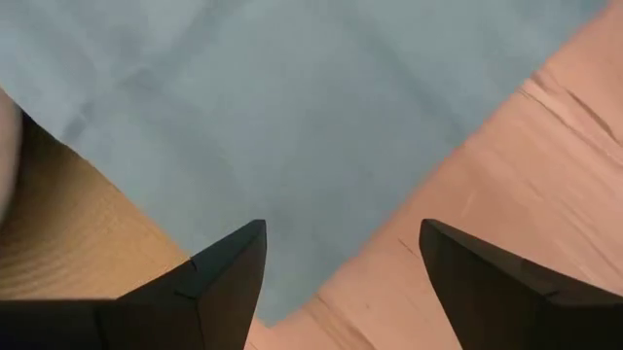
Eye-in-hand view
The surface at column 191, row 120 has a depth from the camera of fourteen centimetres.
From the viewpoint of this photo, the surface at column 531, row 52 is thirteen centimetres away.
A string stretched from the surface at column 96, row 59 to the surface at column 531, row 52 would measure nineteen centimetres.
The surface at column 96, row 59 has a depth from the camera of fourteen centimetres.
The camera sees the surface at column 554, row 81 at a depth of thirteen centimetres.
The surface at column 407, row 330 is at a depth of fourteen centimetres.
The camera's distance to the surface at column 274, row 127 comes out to fourteen centimetres.
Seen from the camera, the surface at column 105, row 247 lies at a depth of fifteen centimetres.
